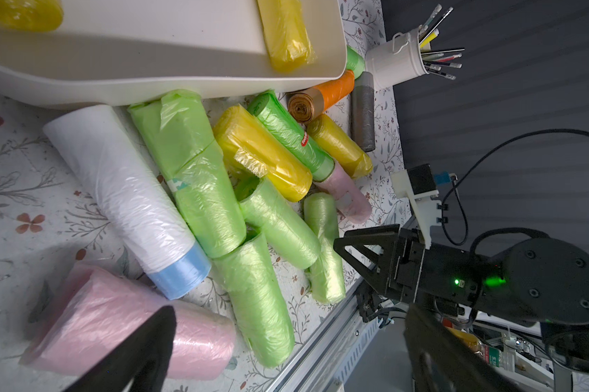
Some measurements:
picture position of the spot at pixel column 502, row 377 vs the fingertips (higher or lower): lower
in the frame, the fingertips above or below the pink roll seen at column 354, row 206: below
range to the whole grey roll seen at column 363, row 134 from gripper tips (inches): 16.0
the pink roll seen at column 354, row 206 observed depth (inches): 15.2
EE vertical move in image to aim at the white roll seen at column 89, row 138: up
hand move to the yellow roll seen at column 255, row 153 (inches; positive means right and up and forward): [-1.3, 0.2, 6.7]
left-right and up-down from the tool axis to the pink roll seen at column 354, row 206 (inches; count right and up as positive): [4.3, -4.5]
